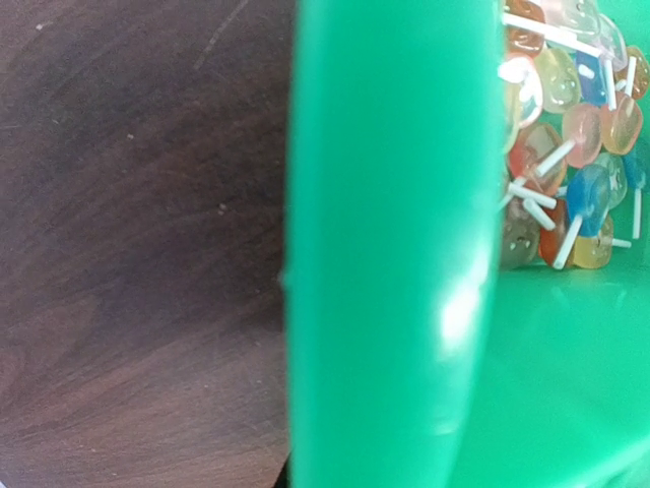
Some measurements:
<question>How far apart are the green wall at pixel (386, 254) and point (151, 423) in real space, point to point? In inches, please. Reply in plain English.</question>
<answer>The 3D distance between the green wall at pixel (386, 254) and point (151, 423) comes to 6.6 in.</answer>
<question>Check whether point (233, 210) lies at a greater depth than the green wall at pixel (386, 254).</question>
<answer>Yep.</answer>
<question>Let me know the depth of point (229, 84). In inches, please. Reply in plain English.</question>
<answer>Point (229, 84) has a depth from the camera of 4.5 in.</answer>
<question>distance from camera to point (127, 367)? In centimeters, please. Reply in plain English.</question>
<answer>Point (127, 367) is at a depth of 13.5 cm.</answer>
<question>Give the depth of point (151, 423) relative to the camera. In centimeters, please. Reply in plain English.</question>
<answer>Point (151, 423) sits 14.2 cm from the camera.</answer>
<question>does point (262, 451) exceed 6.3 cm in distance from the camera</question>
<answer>Yep.</answer>
